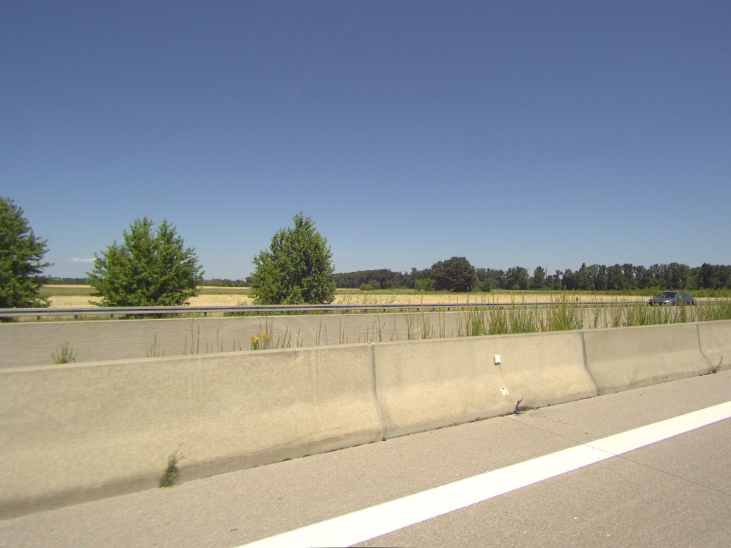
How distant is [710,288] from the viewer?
13.0m

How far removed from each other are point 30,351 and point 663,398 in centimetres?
750

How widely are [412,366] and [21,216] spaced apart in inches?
981

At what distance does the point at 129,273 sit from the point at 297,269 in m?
9.44

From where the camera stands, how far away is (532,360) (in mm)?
5702

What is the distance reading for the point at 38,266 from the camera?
22986 millimetres

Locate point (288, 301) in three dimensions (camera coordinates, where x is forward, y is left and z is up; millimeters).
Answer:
(24305, 4184, -1409)

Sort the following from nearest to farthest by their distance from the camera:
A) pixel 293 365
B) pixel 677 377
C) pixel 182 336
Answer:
pixel 293 365 < pixel 182 336 < pixel 677 377

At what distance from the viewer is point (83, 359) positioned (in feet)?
16.3

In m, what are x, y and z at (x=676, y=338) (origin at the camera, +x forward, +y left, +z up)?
(7.76, -5.35, -1.07)

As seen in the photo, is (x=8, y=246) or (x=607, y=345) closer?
(x=607, y=345)

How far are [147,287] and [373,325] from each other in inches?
817

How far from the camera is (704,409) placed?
5380 mm

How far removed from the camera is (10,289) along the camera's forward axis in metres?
20.4

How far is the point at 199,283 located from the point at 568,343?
76.4 ft

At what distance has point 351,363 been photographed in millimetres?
4289

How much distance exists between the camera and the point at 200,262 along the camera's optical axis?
86.1ft

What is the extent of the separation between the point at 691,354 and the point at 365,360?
673 centimetres

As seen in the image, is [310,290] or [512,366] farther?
[310,290]

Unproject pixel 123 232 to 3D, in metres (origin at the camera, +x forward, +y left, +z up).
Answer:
(23.54, 12.71, 2.09)

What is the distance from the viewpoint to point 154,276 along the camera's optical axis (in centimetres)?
2383

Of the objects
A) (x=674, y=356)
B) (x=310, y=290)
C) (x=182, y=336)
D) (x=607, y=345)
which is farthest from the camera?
(x=310, y=290)

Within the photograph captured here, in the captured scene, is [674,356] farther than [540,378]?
Yes
